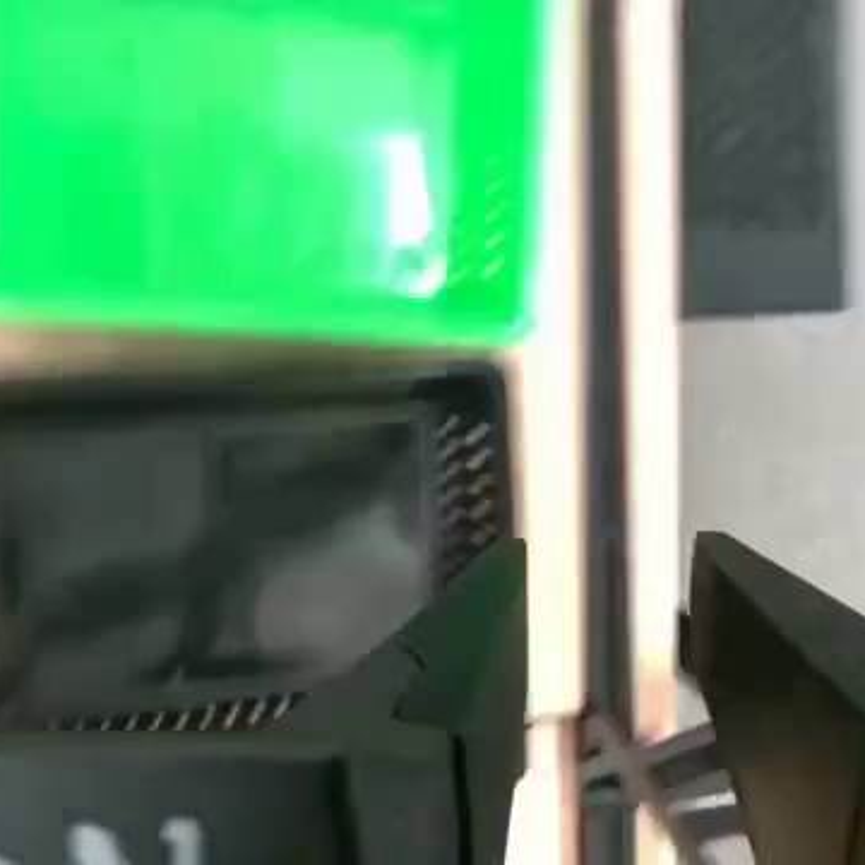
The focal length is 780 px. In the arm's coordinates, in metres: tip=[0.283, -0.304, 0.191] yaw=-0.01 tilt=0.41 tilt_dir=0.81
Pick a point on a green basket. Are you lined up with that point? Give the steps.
Green basket: pixel (243, 166)
Going straight down, the gripper lands at: (406, 454)
Error right in the image ~ -0.056 m
Error up in the image ~ 0.101 m
Image right, in the arm's axes = (cos(yaw), sin(yaw)) = (cos(-0.01), sin(-0.01)) = (1.000, -0.010)
Image up, in the arm's axes = (-sin(yaw), cos(yaw)) = (0.010, 1.000)
Move = error right * image right + error up * image up = -0.056 * (1.000, -0.010) + 0.101 * (0.010, 1.000) = (-0.055, 0.102) m
Target = tip + move = (0.283, -0.304) + (-0.055, 0.102) = (0.228, -0.202) m
Length of the move = sqrt((-0.055)**2 + 0.102**2) = 0.116 m
Lined up (within 0.02 m)? 0.116 >= 0.02, so no
